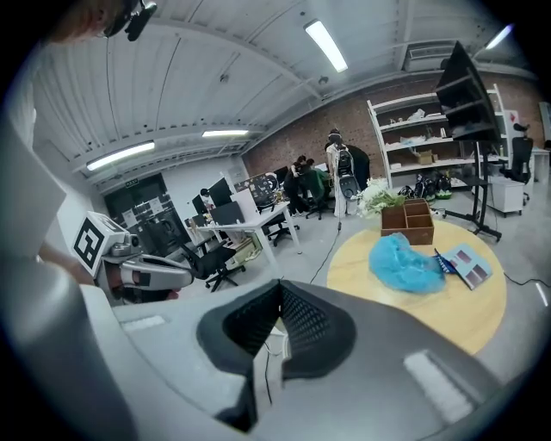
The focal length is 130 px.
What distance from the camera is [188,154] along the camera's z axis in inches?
129.17

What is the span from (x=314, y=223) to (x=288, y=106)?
3.221 meters

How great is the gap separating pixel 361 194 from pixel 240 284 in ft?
5.558

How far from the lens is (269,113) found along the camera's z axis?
3045mm

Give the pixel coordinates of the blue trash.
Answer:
(405, 263)

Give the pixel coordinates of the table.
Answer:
[430,310]

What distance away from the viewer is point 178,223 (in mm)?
3473

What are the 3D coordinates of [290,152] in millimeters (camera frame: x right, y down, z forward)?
(372, -2013, 3816)

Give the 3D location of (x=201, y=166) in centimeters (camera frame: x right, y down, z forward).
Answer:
(-268.4, -174.6, 394.0)

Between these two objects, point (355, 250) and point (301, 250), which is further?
point (301, 250)

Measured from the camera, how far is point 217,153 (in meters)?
3.984

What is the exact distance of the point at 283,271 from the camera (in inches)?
61.41

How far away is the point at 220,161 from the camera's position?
4464mm

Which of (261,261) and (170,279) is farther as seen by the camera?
(261,261)

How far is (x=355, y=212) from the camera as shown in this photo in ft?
7.569

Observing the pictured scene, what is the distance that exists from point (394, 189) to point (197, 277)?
149.09 inches

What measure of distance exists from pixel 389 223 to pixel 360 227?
1570mm

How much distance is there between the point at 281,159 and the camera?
407.6 centimetres

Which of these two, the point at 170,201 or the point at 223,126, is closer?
the point at 223,126
